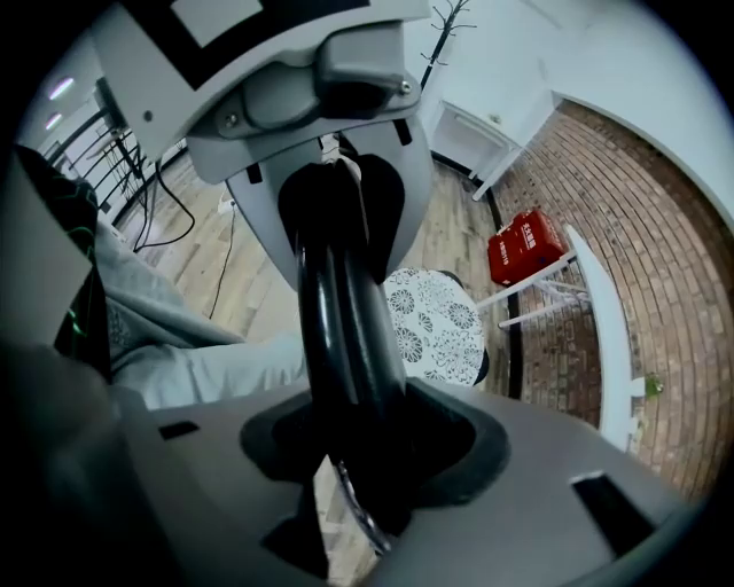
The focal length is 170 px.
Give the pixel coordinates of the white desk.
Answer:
(614, 334)

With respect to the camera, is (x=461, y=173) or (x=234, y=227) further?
(x=461, y=173)

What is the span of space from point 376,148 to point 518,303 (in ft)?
4.763

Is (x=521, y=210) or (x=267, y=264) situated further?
(x=521, y=210)

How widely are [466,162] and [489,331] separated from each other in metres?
1.898

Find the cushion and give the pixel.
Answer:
[435,327]

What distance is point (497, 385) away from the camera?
0.879m

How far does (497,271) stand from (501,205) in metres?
0.868

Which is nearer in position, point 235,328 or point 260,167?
point 260,167

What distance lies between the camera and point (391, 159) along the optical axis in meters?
0.073

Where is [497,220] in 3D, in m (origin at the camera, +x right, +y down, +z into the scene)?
(1.258, -0.717, 1.459)

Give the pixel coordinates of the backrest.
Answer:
(343, 321)

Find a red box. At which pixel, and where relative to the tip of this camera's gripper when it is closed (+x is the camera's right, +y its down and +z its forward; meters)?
(523, 248), offset (1.006, -0.340, 0.809)

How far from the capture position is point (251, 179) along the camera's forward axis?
0.066 m

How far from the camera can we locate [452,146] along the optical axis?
1488 mm

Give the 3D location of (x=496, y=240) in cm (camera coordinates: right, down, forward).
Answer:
(101.2, -42.2, 121.7)

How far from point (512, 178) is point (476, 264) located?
1130 mm

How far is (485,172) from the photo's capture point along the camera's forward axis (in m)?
1.557

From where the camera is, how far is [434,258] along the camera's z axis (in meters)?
1.122

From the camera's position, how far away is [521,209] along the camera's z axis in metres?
1.164

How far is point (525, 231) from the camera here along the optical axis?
90.9 centimetres
